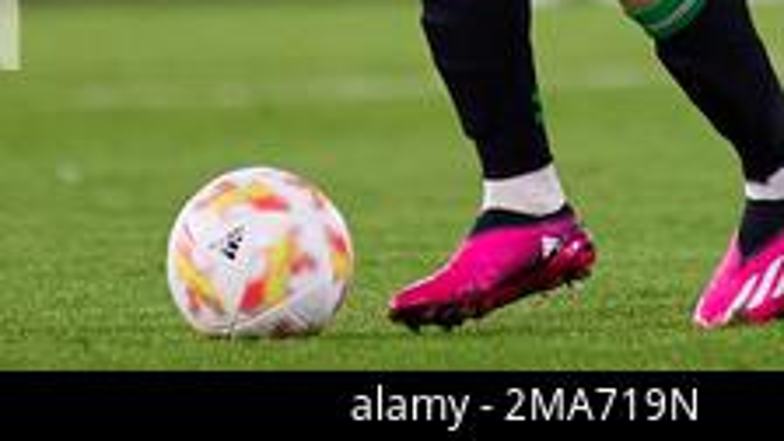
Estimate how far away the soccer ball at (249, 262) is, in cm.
1322.7
